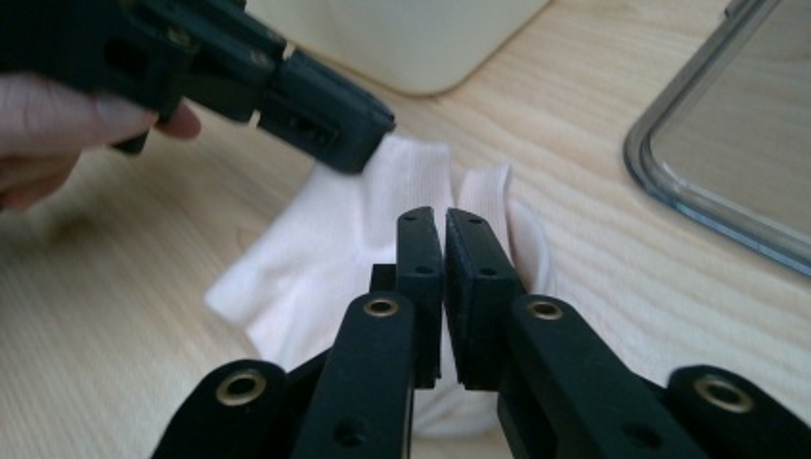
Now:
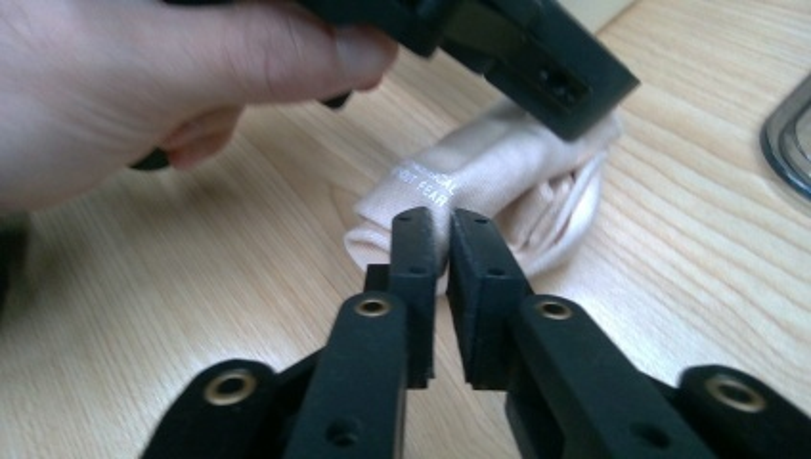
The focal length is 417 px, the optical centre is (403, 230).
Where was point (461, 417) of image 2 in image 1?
hidden
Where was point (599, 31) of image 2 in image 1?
[488, 59]
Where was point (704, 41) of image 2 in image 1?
[581, 61]
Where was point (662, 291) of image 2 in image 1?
hidden
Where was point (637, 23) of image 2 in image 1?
[523, 49]
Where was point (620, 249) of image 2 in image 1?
hidden
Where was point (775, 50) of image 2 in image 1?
[640, 67]
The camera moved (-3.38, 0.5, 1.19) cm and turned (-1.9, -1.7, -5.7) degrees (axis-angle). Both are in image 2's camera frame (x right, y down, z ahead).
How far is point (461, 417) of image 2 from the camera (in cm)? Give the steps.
Match in image 1: hidden, so can't triangulate
Estimated depth: about 11.6 cm
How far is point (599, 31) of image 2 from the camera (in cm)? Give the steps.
Match in image 1: (488, 59)
Lens distortion: small
With the camera's turn undone = (488, 59) rotated by (1.9, 1.7, 5.7) degrees = (520, 52)
Shift in x = 520 - 599 = -79 px
Pixels from centre = 520 - 403 = 117 px
Depth = (focal length * move right - pixels from centre * move ahead) / shift = (417 * (-3.38) - 117 * 1.19) / (-79) = (-1409.46 - 139.23) / (-79) = -1548.69 / (-79) = 19.6 cm
